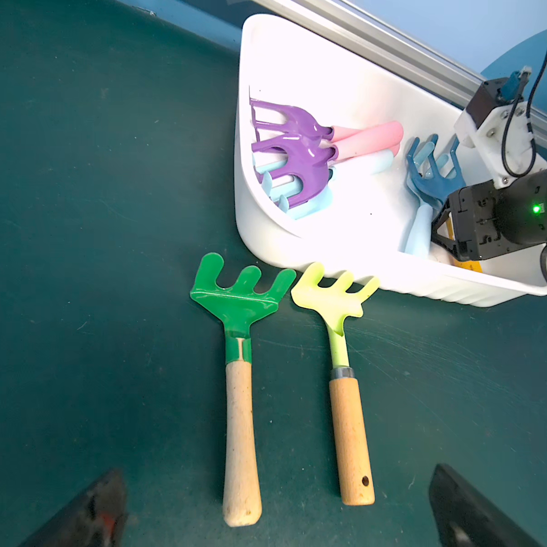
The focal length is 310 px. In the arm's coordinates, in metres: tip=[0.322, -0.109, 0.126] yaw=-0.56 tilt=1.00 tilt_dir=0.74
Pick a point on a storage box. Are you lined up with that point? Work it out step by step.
Storage box: at (369, 261)
Going straight down, the gripper lands at: (208, 455)
Offset right in the picture ≈ 0.103 m
Offset up in the picture ≈ 0.126 m
Picture right, in the arm's axes = (cos(yaw), sin(yaw)) = (cos(-0.56), sin(-0.56)) = (0.847, -0.531)
Picture up, in the arm's axes = (-sin(yaw), cos(yaw)) = (0.531, 0.847)
Move = offset right · picture right + offset up · picture up = 0.103 · (0.847, -0.531) + 0.126 · (0.531, 0.847) = (0.154, 0.052) m
Target = tip + move = (0.322, -0.109) + (0.154, 0.052) = (0.476, -0.057) m
Length of the move = √(0.154² + 0.052²) = 0.163 m
Lined up (within 0.02 m)? 0.163 ≥ 0.02, so no
